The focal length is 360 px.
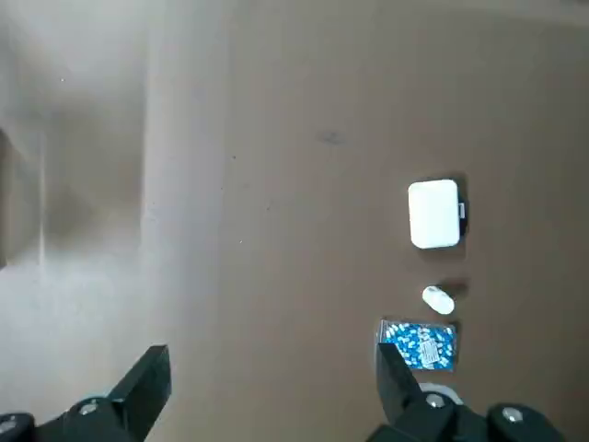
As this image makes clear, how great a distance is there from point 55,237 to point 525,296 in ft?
2.691

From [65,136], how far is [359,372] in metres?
0.641

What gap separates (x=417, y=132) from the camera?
59.2 centimetres

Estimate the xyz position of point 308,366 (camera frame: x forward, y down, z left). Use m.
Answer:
(0.633, 0.255, -0.023)

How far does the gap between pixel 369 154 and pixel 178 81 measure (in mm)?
334

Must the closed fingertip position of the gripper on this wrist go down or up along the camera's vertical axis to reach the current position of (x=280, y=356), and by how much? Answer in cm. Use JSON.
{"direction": "down", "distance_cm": 18.3}

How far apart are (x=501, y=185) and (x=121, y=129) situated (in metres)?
0.641

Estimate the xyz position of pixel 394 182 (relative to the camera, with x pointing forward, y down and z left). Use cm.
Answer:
(60.0, -6.7, -16.6)

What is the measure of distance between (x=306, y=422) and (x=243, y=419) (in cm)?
11.4

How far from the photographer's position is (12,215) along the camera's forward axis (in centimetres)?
59.0

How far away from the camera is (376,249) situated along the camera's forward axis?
2.007 feet

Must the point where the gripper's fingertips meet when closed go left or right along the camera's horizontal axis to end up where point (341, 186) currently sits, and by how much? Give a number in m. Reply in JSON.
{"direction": "right", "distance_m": 0.086}

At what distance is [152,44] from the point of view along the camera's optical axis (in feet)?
1.855

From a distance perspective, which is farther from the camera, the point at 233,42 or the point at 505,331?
the point at 505,331

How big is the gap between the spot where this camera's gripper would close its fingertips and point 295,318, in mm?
480

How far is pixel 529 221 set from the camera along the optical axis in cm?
61.3

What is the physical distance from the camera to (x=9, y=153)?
57.9 cm

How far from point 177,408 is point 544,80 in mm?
849

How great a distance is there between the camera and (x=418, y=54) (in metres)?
0.578

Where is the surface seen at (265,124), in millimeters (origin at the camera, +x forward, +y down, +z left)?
(584, -160, 50)

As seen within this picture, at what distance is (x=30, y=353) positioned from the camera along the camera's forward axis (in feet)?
2.032

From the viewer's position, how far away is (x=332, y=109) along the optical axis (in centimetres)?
58.4

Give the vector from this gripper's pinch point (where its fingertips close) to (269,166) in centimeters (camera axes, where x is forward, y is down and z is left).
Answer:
(43.6, -14.8, 3.5)

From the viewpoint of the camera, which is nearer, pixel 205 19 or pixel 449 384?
pixel 205 19

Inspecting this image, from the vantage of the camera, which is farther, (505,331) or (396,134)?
(505,331)
